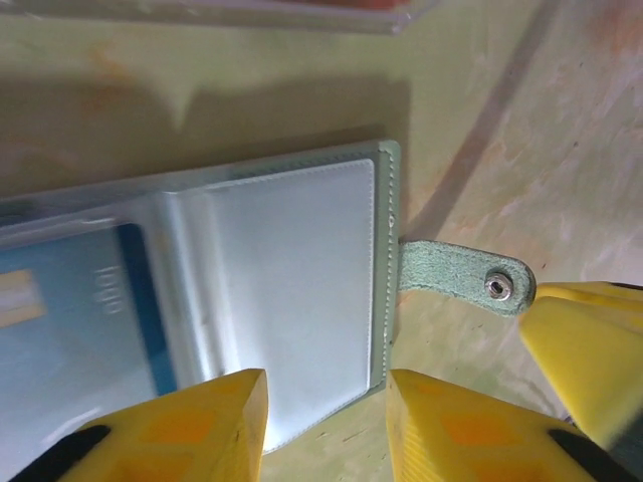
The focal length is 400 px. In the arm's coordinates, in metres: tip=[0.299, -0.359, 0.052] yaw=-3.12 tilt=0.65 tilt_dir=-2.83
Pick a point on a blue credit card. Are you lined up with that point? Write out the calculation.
Blue credit card: pixel (70, 321)
Going straight down, the gripper lands at: (268, 314)
Offset right in the image ≈ -0.049 m
Offset up in the image ≈ 0.015 m
Image right, in the arm's axes = (cos(yaw), sin(yaw)) = (cos(-3.12), sin(-3.12)) = (-1.000, -0.022)
Image up, in the arm's axes = (-sin(yaw), cos(yaw)) = (0.022, -1.000)
Move = offset right · image right + offset up · image up = -0.049 · (-1.000, -0.022) + 0.015 · (0.022, -1.000) = (0.049, -0.014) m
Target = tip + move = (0.299, -0.359) + (0.049, -0.014) = (0.348, -0.373) m
Distance to move = √(0.049² + (-0.014)²) = 0.051 m
Lined up (within 0.02 m)? 0.051 ≥ 0.02, so no
